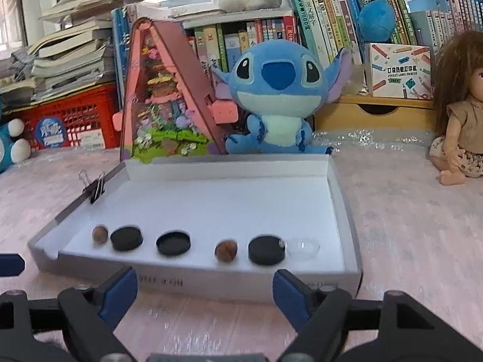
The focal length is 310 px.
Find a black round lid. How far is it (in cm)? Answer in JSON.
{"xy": [127, 239], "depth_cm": 30.8}
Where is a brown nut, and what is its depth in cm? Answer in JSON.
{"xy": [100, 233], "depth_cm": 32.1}
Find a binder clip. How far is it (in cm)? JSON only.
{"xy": [96, 187], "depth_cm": 38.5}
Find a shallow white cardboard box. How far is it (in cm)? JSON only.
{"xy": [345, 224], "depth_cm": 26.8}
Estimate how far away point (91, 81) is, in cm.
54.7
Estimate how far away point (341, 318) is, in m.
0.073
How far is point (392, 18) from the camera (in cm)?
39.7
